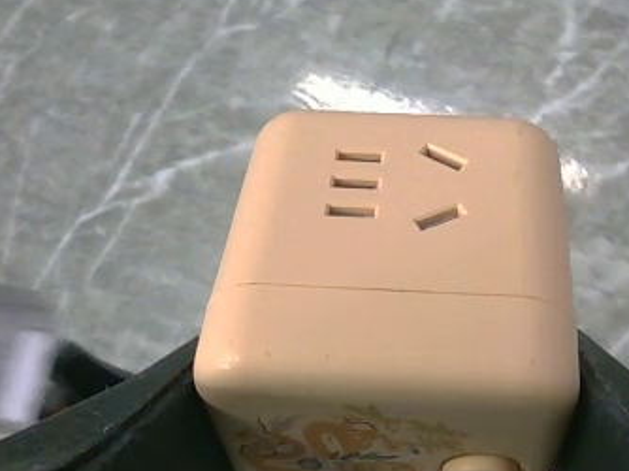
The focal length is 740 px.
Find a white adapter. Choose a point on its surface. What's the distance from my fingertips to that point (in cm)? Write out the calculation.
Where the fingertips would meet: at (394, 337), depth: about 14.9 cm
White adapter: at (388, 360), depth: about 10.4 cm
Forward = object depth - fingertip depth = 10.4 - 14.9 = -4.5 cm
Right of the fingertips: about 0.1 cm
Down from the fingertips: about -0.2 cm
Total distance = sqrt(forward^2 + right^2 + down^2) = sqrt((-4.5)^2 + 0.1^2 + (-0.2)^2) = 4.5 cm
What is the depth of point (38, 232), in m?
0.480
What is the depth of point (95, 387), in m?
0.324
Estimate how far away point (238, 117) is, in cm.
43.2
